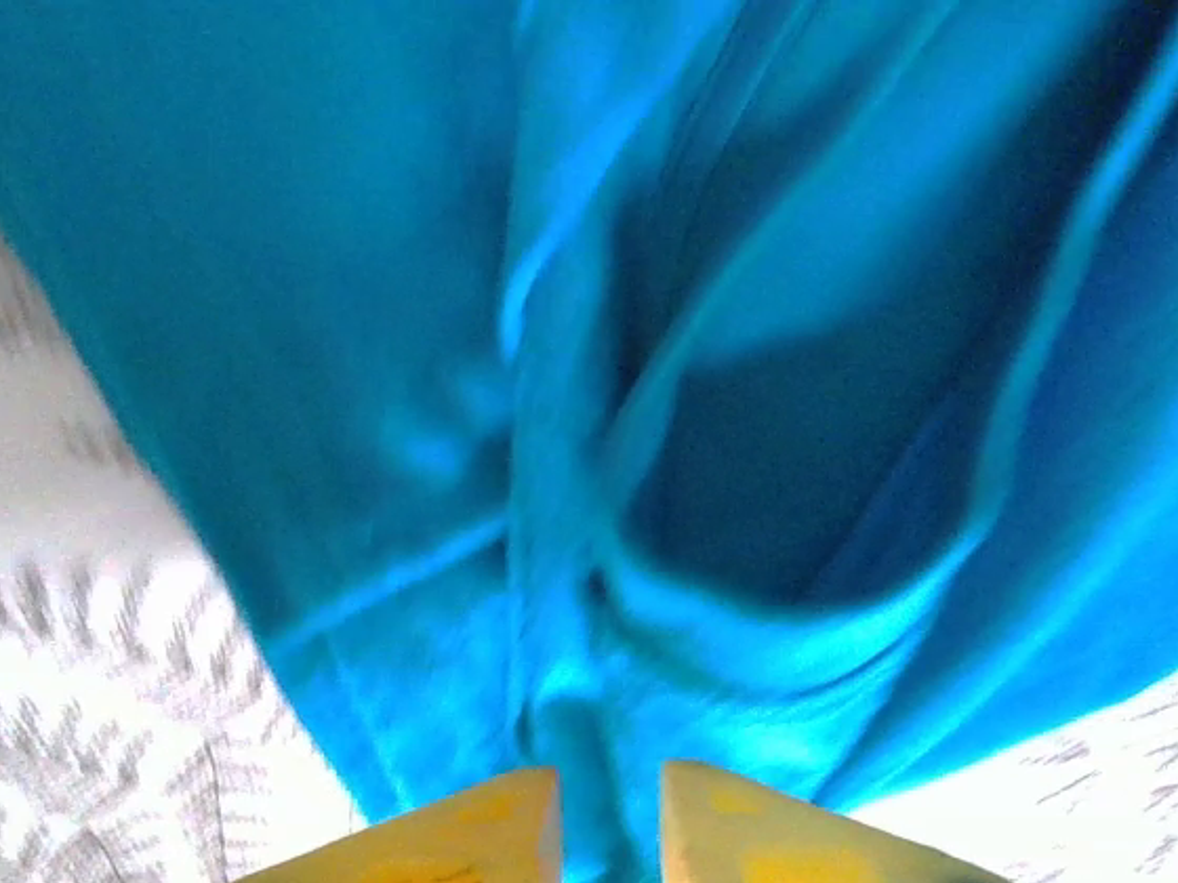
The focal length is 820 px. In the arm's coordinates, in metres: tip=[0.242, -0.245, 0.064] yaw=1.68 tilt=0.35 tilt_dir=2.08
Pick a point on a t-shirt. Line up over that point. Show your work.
T-shirt: pixel (758, 421)
Where the gripper would land: (530, 653)
Offset right in the image ≈ 0.036 m
Offset up in the image ≈ 0.034 m
Image right, in the arm's axes = (cos(yaw), sin(yaw)) = (cos(1.68), sin(1.68)) = (-0.109, 0.994)
Image up, in the arm's axes = (-sin(yaw), cos(yaw)) = (-0.994, -0.109)
Move = offset right × image right + offset up × image up = 0.036 × (-0.109, 0.994) + 0.034 × (-0.994, -0.109) = (-0.038, 0.032) m
Goal = tip + move = (0.242, -0.245) + (-0.038, 0.032) = (0.204, -0.213) m
Distance to move = √((-0.038)² + 0.032²) = 0.050 m
Already lined up (within 0.02 m)? 0.050 ≥ 0.02, so no
